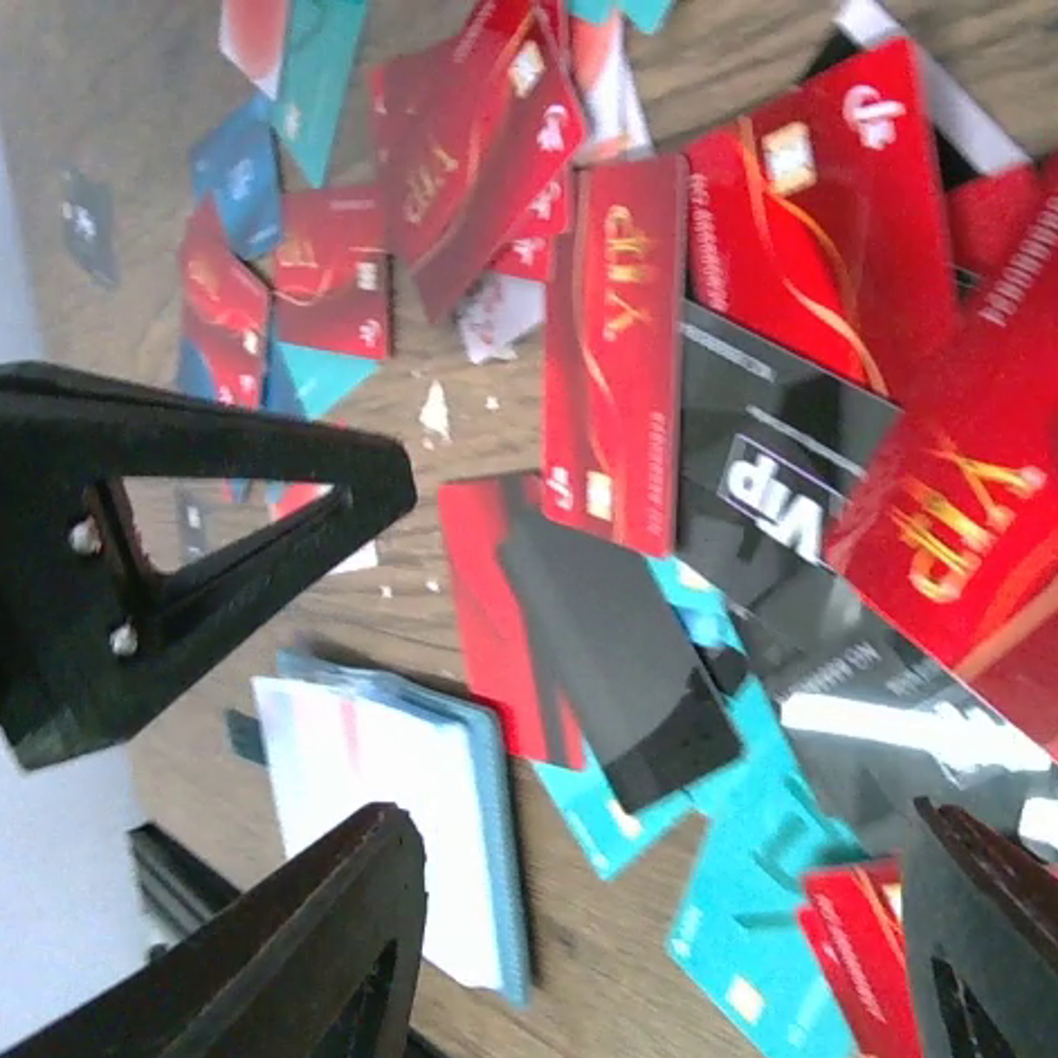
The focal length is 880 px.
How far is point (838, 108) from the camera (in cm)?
15.2
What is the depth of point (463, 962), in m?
0.30
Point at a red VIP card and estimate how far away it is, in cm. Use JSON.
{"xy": [816, 201], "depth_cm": 15.8}
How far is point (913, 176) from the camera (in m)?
0.14
